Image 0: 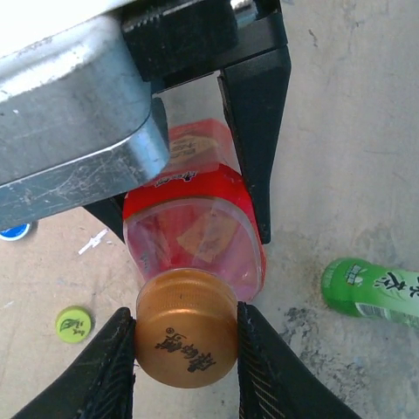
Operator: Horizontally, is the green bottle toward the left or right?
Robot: right
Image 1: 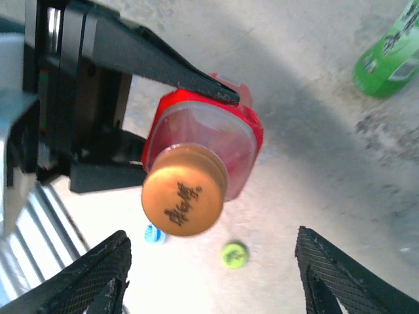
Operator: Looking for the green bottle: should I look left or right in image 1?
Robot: right
